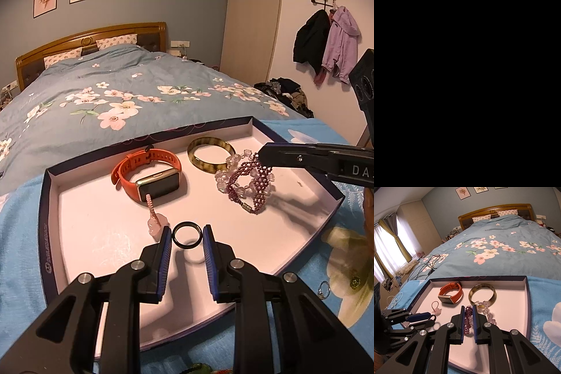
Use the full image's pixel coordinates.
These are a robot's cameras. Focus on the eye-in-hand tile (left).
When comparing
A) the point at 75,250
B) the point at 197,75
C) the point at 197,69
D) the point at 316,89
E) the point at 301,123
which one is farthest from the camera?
the point at 316,89

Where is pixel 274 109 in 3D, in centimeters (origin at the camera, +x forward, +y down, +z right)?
(60.2, -31.0, 35.2)

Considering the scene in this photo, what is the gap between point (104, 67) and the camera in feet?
3.431

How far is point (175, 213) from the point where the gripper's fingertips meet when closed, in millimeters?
35

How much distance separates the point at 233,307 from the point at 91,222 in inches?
5.43

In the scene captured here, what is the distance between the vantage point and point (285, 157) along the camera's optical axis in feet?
0.423

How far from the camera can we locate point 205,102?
548 millimetres

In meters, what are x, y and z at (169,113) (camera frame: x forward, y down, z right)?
(0.436, -0.193, -0.046)

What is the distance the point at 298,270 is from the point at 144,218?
0.152 meters

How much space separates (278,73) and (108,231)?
2012mm

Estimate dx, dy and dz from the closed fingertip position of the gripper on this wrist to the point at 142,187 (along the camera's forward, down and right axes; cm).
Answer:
(2.2, -3.4, -3.8)

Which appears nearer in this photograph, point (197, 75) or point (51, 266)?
point (51, 266)

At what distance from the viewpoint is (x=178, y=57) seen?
123.3cm

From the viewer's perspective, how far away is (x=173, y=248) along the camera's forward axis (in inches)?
5.51

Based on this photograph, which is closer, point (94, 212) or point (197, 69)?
point (94, 212)

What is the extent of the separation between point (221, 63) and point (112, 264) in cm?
276.6

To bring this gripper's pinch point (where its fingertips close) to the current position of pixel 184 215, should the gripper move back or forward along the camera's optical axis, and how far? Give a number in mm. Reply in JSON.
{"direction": "forward", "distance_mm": 32}

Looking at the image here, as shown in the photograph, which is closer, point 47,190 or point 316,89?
point 47,190

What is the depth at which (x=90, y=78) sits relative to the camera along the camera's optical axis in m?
0.703

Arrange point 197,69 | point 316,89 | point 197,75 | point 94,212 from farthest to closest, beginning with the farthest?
point 316,89 > point 197,69 > point 197,75 > point 94,212

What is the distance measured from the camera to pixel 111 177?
17.0 cm

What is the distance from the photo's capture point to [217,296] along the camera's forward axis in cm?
6.7

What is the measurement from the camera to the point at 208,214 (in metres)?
0.165

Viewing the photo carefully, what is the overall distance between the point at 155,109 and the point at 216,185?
1.142 feet

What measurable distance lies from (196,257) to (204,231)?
3.5cm

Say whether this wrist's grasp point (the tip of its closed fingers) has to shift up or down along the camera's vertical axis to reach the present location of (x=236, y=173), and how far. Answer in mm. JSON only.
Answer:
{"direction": "up", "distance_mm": 47}

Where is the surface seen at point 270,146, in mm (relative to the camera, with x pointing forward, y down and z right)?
(139, -35, 72)
